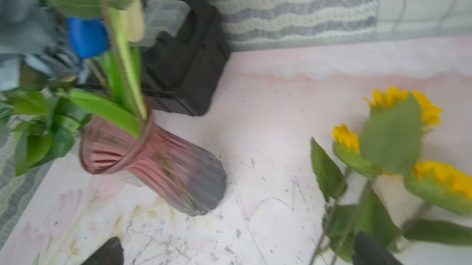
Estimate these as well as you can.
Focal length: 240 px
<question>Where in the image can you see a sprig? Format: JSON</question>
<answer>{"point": [458, 185]}</answer>
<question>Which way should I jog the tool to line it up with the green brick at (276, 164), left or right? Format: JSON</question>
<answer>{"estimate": null}</answer>
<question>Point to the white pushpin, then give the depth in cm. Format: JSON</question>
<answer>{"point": null, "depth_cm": null}</answer>
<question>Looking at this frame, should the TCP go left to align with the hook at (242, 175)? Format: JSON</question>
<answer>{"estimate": null}</answer>
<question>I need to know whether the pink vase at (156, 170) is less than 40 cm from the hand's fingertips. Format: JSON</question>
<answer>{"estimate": true}</answer>
